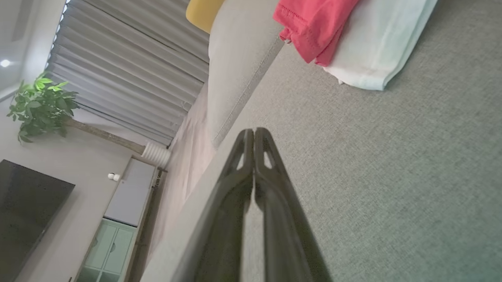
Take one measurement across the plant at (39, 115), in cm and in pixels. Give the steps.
True size ≈ 76.4 cm
Edges: (28, 142), (54, 82)
Size in the image = √((54 - 28)² + (142 - 82)²) = 65 px
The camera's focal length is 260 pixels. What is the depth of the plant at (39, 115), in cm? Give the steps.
Distance = focal length · true size / size in the image = 260 · 76.4 / 65 = 305.6 cm
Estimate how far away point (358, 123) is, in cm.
19.3
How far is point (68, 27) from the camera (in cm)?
337.6
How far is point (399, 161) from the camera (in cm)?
15.5
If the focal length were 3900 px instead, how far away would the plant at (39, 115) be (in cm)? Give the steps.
Distance = focal length · true size / size in the image = 3900 · 76.4 / 65 = 4584.0 cm
